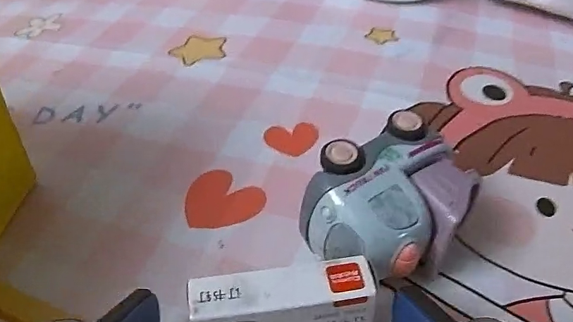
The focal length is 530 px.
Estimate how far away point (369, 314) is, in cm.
15.0
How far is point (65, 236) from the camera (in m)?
0.203
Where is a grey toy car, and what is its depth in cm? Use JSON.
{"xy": [392, 201], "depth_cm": 16.1}
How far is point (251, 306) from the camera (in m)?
0.143
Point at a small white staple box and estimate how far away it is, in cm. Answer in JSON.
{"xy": [302, 308], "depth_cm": 14.4}
